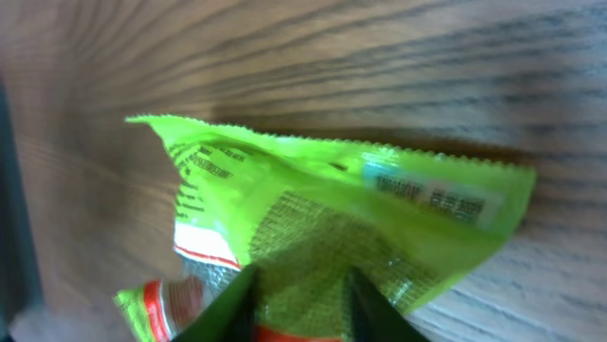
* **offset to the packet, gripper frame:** 3 mm to the right / 16 mm up / 19 mm forward.
